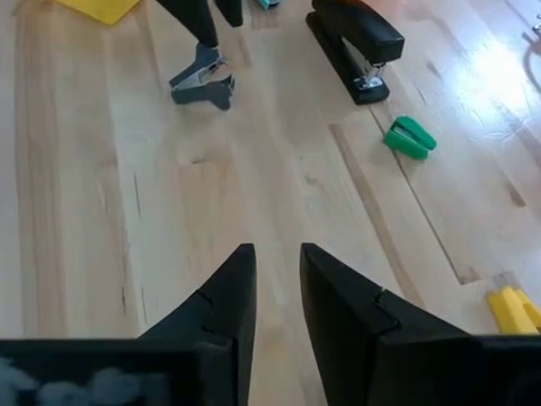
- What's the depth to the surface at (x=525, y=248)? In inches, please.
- 11.2 inches
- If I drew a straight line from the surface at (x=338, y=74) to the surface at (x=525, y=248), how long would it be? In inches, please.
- 8.3 inches
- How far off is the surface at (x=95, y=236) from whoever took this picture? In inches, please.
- 10.0 inches
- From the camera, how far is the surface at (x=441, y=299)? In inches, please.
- 10.2 inches
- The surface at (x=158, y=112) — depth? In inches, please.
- 12.1 inches
